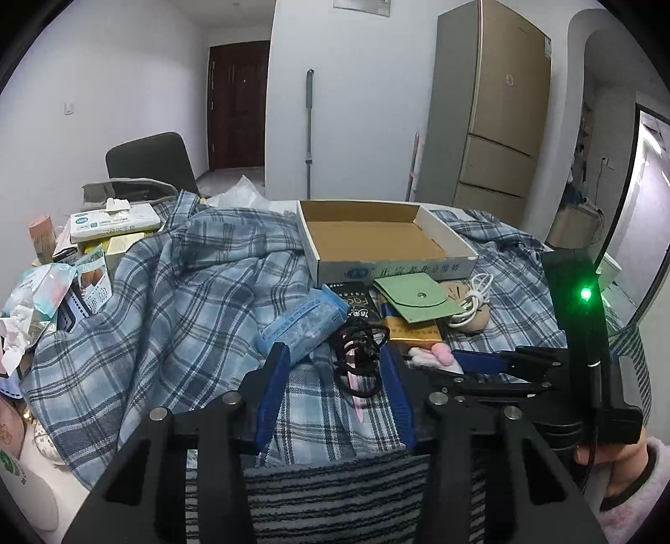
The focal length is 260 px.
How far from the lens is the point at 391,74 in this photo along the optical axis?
42.48 inches

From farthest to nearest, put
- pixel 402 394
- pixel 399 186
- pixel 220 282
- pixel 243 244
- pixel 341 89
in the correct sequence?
pixel 399 186 → pixel 341 89 → pixel 243 244 → pixel 220 282 → pixel 402 394

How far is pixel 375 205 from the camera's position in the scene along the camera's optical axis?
445 mm

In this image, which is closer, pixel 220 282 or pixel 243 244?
pixel 220 282

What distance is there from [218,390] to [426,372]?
170 millimetres

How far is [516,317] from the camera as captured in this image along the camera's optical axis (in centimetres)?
29.0

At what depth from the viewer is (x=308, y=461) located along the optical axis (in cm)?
14.6

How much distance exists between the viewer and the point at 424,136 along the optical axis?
1327 millimetres

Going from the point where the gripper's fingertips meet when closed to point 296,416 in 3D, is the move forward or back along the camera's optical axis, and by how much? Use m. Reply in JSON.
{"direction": "forward", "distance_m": 0.046}

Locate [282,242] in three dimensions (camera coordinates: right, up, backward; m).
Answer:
(-0.071, 0.055, -0.345)

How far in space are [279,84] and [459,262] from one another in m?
1.355

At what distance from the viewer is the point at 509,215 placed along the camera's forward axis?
1.169 m

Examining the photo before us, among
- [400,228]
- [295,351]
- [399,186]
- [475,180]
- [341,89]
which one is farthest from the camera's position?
[399,186]

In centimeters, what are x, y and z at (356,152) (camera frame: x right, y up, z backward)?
(12.6, 75.7, -135.7)

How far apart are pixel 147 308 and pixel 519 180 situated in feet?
5.068

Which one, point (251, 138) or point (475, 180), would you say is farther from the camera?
point (251, 138)

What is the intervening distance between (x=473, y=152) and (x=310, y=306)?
1.168 m

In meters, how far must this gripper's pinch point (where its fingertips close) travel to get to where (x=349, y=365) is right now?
0.086

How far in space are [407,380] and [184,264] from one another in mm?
285

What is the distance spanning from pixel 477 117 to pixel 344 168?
81.0 cm

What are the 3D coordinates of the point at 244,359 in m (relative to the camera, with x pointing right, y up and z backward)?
(-0.076, -0.065, -0.202)

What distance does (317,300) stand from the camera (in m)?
0.220

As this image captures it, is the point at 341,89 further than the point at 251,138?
No

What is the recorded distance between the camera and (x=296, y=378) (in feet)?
0.672

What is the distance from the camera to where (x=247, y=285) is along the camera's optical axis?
0.876ft

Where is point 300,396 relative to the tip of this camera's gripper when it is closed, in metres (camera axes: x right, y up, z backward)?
(-0.027, -0.057, -0.061)

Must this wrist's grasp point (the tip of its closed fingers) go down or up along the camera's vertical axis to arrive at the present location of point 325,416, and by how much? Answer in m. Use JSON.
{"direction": "down", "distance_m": 0.068}
